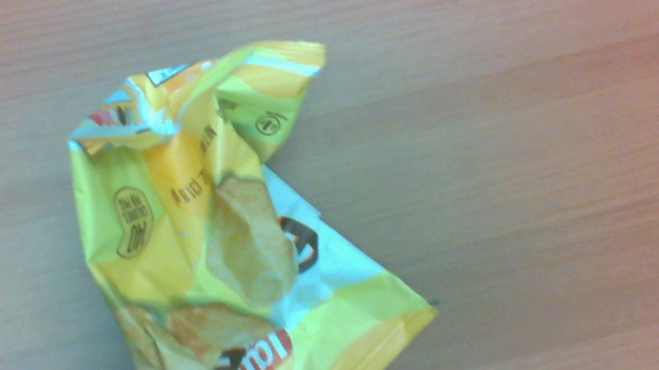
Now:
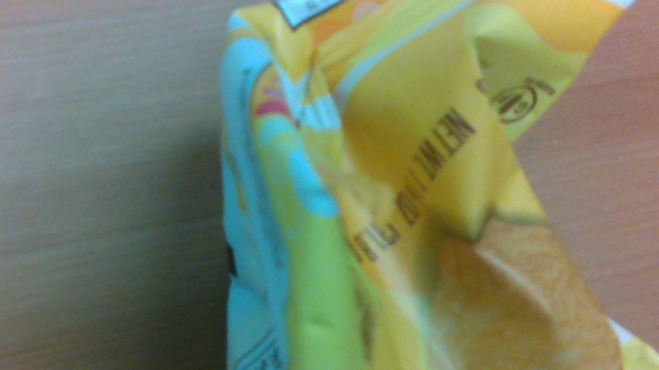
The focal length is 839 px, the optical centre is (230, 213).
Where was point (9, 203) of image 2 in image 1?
[34, 191]
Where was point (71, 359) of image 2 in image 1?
[72, 275]
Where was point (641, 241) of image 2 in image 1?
[407, 193]
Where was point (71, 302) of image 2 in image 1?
[71, 244]
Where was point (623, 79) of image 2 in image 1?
[391, 98]
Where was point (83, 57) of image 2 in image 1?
[71, 109]
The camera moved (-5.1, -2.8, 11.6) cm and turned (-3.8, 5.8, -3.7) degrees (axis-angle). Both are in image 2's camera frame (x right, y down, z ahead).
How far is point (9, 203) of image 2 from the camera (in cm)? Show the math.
Match in image 1: (34, 191)
Lens distortion: small
Without the rotation = (34, 191) rotated by (3.8, -5.8, 3.7) degrees = (-55, 118)
Shift in y = 118 - 203 = -85 px
Pixels from centre = 118 - 213 = -95 px
Depth = (focal length * move down - pixels from centre * move ahead) / shift = (839 * (-2.8) - (-95) * 11.6) / (-85) = (-2349.2 - (-1102)) / (-85) = -1247.2 / (-85) = 14.7 cm
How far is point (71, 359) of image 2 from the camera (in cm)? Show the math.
Match in image 1: (72, 275)
Lens distortion: small
Without the rotation = (72, 275) rotated by (3.8, -5.8, 3.7) degrees = (-19, 207)
Shift in y = 207 - 359 = -152 px
Pixels from centre = 207 - 213 = -6 px
Depth = (focal length * move down - pixels from centre * move ahead) / shift = (839 * (-2.8) - (-6) * 11.6) / (-152) = (-2349.2 - (-69.6)) / (-152) = -2279.6 / (-152) = 15.0 cm
